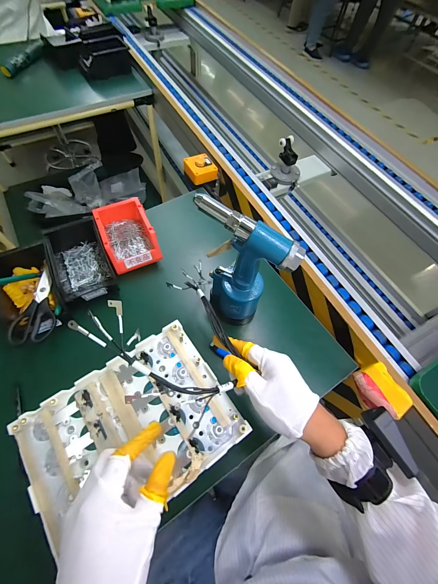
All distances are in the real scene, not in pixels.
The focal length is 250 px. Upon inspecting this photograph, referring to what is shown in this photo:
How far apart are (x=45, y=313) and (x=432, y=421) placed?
73.1 cm

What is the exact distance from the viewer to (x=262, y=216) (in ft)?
2.236

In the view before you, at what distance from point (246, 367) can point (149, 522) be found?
0.543 ft

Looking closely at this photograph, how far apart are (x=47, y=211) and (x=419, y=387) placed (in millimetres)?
1766

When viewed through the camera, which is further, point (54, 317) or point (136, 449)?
point (54, 317)

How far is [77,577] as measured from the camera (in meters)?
0.185

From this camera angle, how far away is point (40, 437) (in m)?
0.309

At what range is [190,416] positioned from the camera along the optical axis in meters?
0.326

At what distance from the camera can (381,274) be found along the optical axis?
111.2 cm

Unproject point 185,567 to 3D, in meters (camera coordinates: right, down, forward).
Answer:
(-0.049, 0.404, 0.373)

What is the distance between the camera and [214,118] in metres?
1.667

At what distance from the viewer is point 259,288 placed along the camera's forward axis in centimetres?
46.3

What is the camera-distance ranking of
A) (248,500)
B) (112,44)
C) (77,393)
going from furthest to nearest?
(112,44), (248,500), (77,393)

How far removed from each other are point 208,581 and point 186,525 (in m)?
0.079

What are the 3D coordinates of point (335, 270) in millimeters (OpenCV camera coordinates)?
(533, -98, 1167)

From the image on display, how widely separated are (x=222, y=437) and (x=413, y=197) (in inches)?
36.53

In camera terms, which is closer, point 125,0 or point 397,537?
point 397,537

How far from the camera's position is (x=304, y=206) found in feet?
4.328

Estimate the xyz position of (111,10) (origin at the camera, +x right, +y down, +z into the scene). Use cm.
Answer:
(-57.9, -151.3, 136.6)

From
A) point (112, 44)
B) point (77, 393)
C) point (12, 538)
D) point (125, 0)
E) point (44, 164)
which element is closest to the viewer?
point (77, 393)

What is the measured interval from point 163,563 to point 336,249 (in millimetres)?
1187

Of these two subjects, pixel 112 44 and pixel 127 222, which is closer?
pixel 127 222

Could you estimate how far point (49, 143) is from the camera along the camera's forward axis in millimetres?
1778
